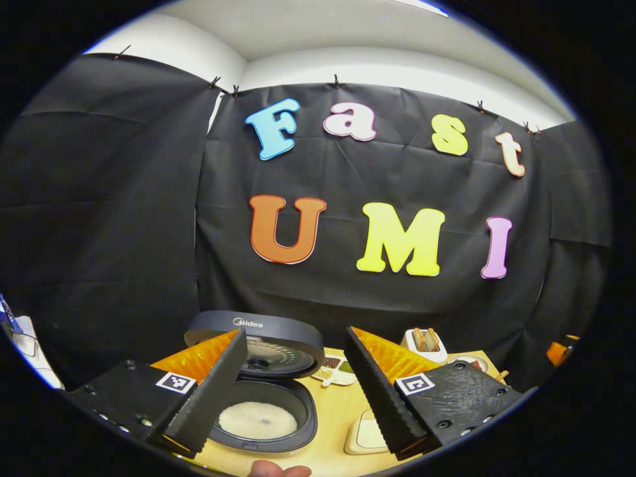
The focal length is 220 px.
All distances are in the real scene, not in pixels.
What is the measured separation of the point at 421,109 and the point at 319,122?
1.682 feet

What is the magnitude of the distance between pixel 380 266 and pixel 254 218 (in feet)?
1.839

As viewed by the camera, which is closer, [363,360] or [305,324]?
[363,360]

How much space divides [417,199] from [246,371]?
85.9cm

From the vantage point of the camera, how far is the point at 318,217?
32.34 inches

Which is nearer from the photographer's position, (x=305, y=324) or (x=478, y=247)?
(x=305, y=324)

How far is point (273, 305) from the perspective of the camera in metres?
0.827

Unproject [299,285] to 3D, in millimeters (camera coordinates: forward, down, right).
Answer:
(823, 216, -74)

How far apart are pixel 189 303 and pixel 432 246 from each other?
1.103 m

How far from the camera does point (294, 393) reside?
0.980 feet

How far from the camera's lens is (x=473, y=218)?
2.401 feet

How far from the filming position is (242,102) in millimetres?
828

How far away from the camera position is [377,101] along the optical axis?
0.773 m

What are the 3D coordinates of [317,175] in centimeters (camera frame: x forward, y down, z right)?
(81.7, -29.0, -0.1)

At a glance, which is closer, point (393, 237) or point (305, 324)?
point (305, 324)

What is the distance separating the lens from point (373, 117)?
0.782 meters

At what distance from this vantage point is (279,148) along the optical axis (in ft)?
2.717

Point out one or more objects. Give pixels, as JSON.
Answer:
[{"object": "rice cooker", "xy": [262, 411]}]
